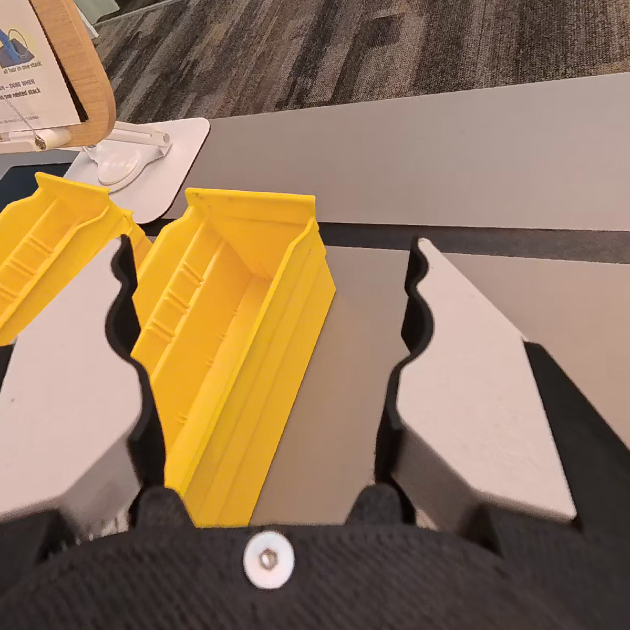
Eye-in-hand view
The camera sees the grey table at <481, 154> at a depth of 35 cm.
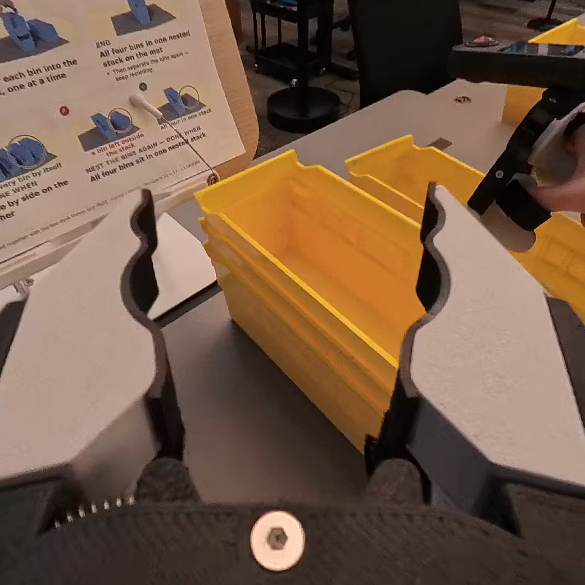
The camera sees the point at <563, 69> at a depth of 29 cm.
